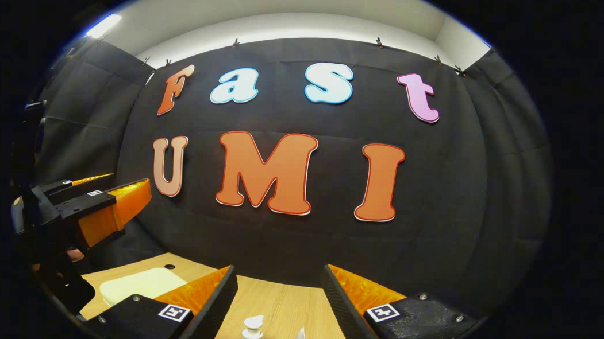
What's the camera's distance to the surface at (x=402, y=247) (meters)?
The camera is 0.543 m from the surface at (x=402, y=247).
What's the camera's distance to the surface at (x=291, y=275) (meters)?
The camera is 0.595 m from the surface at (x=291, y=275).
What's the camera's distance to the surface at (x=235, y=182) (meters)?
The camera is 0.590 m from the surface at (x=235, y=182).
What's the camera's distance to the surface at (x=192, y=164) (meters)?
The camera is 0.617 m from the surface at (x=192, y=164).
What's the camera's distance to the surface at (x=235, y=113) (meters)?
The camera is 0.615 m from the surface at (x=235, y=113).
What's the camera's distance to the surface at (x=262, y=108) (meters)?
The camera is 0.604 m from the surface at (x=262, y=108).
